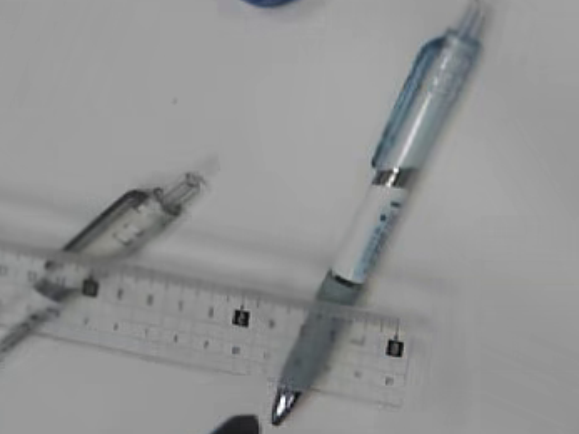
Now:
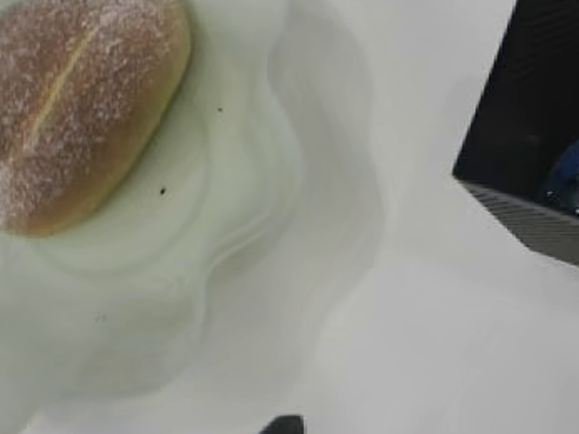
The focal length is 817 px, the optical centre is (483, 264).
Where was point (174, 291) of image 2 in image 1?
out of view
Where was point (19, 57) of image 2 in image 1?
out of view
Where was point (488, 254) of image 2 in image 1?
out of view
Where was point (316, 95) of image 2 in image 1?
out of view
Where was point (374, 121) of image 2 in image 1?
out of view
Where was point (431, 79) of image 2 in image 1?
out of view
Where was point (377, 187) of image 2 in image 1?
out of view
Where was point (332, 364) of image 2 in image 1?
out of view
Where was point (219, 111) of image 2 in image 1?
out of view
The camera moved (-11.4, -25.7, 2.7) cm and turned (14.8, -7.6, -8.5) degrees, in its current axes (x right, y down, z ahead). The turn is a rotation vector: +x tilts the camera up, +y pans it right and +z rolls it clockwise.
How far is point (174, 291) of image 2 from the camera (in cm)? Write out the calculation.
Match in image 1: out of view, so can't triangulate
Estimated depth ≈ 33.3 cm
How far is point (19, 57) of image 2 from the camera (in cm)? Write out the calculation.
Match in image 1: out of view, so can't triangulate
Estimated depth ≈ 28.6 cm
